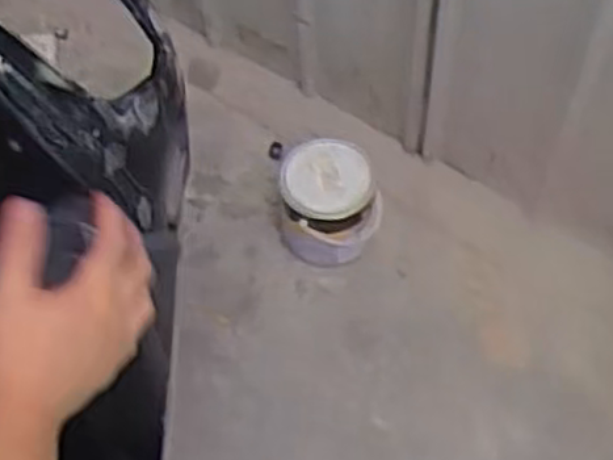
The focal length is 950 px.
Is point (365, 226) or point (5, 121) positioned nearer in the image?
point (5, 121)

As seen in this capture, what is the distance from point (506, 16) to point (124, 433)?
917 mm

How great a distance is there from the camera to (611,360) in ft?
5.030

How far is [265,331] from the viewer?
5.359ft

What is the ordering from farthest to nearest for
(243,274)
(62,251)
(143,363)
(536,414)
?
(243,274) > (536,414) > (143,363) > (62,251)

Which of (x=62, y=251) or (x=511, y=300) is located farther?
(x=511, y=300)

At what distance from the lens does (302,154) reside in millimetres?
1623

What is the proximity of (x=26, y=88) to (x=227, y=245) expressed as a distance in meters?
1.081

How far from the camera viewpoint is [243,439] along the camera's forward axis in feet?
5.041

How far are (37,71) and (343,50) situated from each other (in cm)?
108.0

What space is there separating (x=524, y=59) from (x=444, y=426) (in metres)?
0.601

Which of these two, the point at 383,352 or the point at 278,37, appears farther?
the point at 278,37

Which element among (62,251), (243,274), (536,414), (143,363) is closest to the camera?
(62,251)

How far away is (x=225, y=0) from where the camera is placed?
1.846m

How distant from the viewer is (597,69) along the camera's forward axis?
1368 mm

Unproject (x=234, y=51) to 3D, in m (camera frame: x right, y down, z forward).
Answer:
(-0.145, -0.361, 1.942)

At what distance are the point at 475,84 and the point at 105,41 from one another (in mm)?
975

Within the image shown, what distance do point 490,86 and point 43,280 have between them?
3.559 ft

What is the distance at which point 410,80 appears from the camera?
5.508 feet

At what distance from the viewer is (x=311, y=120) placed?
6.070 feet

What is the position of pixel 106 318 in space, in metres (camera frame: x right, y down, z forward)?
(-0.135, 0.060, 0.663)

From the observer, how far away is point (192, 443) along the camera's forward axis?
152.1cm

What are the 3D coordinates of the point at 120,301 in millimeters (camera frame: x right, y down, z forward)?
(-128, 49, 671)
